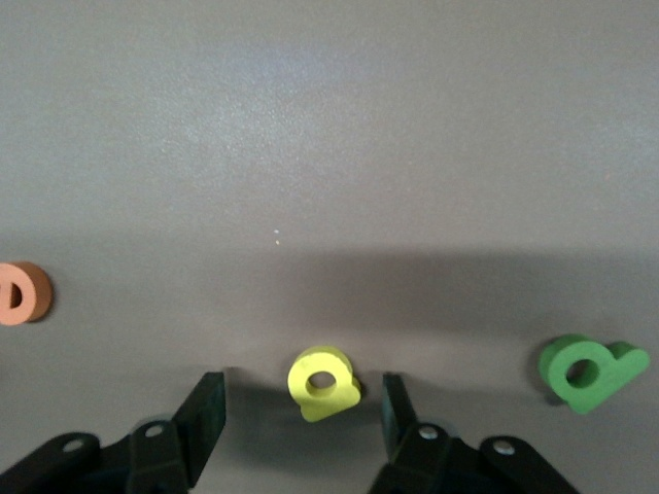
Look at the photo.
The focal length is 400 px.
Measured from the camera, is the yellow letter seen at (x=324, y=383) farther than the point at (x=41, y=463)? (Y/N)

Y.

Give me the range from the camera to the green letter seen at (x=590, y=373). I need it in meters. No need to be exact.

0.14 m.

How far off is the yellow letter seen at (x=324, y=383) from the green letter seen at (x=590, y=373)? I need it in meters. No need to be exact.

0.10 m.

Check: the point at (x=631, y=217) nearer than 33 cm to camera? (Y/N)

Y.

